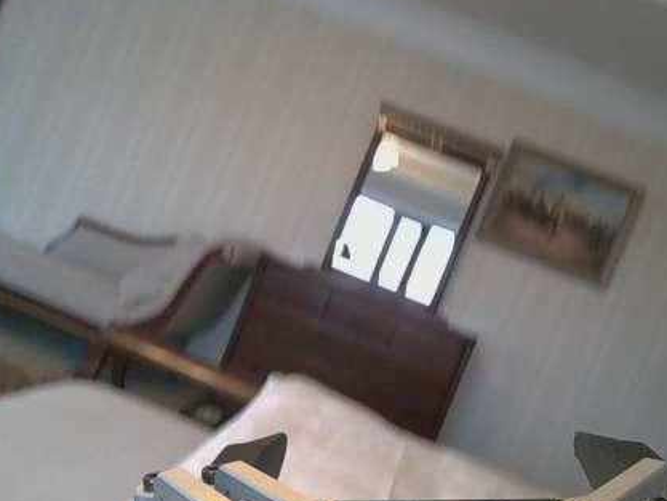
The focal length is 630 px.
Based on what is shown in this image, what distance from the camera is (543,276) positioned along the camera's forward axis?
3471 millimetres

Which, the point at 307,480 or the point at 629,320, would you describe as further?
the point at 629,320

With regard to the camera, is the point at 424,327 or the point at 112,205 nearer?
the point at 424,327

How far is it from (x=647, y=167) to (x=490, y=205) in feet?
2.990

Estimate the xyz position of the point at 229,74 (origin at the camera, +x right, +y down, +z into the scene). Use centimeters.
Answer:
(-58.7, -100.5, 379.6)

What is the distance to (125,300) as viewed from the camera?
3.139 meters

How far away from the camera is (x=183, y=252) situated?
3428mm

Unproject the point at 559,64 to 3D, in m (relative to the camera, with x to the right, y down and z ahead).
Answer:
(1.248, -1.025, 3.458)

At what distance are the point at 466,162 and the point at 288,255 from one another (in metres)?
1.137

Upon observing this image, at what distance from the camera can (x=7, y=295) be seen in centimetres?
304.7

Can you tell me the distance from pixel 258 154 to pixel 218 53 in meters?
0.631

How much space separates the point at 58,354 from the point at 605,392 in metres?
2.899

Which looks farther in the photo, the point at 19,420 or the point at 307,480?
the point at 19,420

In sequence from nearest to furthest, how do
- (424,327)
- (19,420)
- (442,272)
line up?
(19,420)
(424,327)
(442,272)

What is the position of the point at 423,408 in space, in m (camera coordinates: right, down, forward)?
(0.444, 0.786, 3.050)

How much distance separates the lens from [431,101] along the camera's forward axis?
11.905 ft

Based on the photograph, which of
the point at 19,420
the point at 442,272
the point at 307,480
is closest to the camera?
the point at 307,480

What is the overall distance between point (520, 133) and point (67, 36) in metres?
2.688

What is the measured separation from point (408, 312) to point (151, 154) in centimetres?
180.9

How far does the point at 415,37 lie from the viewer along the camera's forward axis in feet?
11.990

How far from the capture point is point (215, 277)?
312.1 cm

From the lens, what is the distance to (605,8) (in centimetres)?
282.0

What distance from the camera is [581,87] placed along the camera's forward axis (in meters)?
3.481
